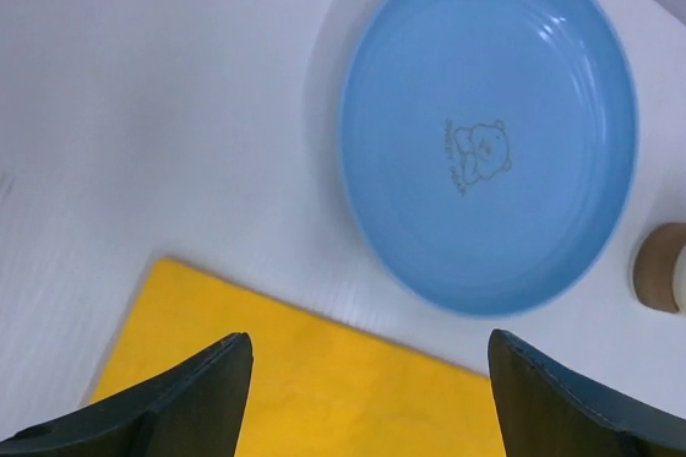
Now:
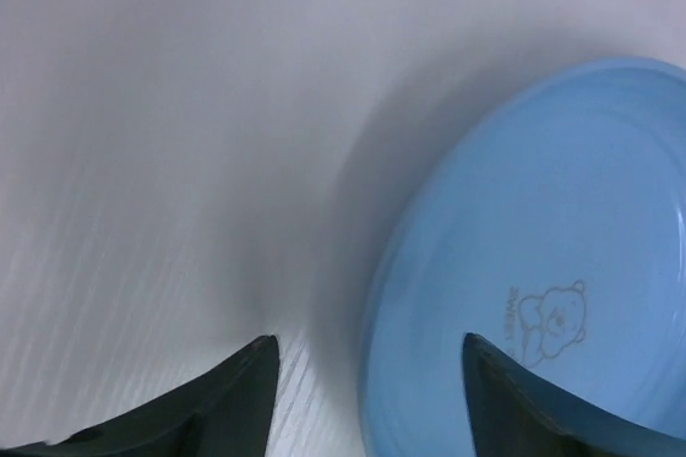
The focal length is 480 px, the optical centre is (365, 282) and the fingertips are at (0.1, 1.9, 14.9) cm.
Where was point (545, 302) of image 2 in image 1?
[474, 133]
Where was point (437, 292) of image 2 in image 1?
[392, 121]
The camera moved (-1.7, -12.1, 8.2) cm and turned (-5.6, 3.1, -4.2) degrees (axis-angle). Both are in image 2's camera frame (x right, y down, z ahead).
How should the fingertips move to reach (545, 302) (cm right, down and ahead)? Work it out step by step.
Same point in image 1: (474, 133)
Lens distortion: small
With the camera's turn undone = (474, 133) rotated by (5.6, -3.1, 4.2) degrees = (463, 90)
Parallax in y = 90 − 302 = -212 px
Pixels from centre = 90 − 282 = -192 px
Depth = (focal length × move down − pixels from centre × move ahead) / parallax = (480 × (-12.1) − (-192) × 8.2) / (-212) = (-5808 − (-1574.4)) / (-212) = -4233.6 / (-212) = 20.0 cm
Right of the camera = (x − centre x) × depth / focal length = (545 − 365) × 20.0 / 480 = 7.5 cm
Down from the camera = (y − centre y) × depth / focal length = (302 − 282) × 20.0 / 480 = 0.8 cm
Offset = (right, down, depth) − fingertips = (7.5, 0.8, 20.0) − (0.1, 1.9, 14.9) = (7.4, -1.1, 5.1) cm
If I closed now, would that point be between the fingertips? no
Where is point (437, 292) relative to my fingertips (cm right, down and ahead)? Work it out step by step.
Same point in image 1: (392, 121)
Lens distortion: small
With the camera's turn undone = (392, 121) rotated by (5.6, -3.1, 4.2) degrees = (380, 69)
Parallax in y = 69 − 292 = -223 px
Pixels from centre = 69 − 282 = -213 px
Depth = (focal length × move down − pixels from centre × move ahead) / parallax = (480 × (-12.1) − (-213) × 8.2) / (-223) = (-5808 − (-1746.6)) / (-223) = -4061.4 / (-223) = 18.2 cm
Right of the camera = (x − centre x) × depth / focal length = (437 − 365) × 18.2 / 480 = 2.7 cm
Down from the camera = (y − centre y) × depth / focal length = (292 − 282) × 18.2 / 480 = 0.4 cm
Offset = (right, down, depth) − fingertips = (2.7, 0.4, 18.2) − (0.1, 1.9, 14.9) = (2.6, -1.5, 3.3) cm
If I closed now, would that point be between the fingertips? no
